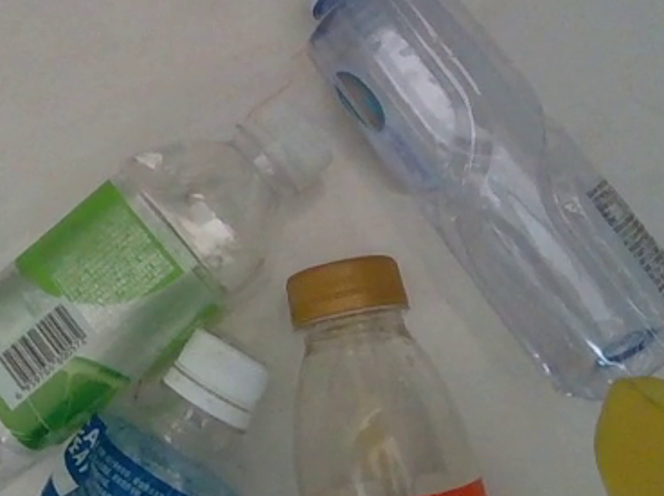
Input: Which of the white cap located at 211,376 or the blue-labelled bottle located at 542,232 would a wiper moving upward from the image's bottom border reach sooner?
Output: the white cap
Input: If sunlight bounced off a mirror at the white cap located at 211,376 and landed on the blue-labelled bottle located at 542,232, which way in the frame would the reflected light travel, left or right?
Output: right
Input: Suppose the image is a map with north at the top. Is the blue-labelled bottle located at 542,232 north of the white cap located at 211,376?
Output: yes
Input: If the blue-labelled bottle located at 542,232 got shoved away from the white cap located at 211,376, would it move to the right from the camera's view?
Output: yes
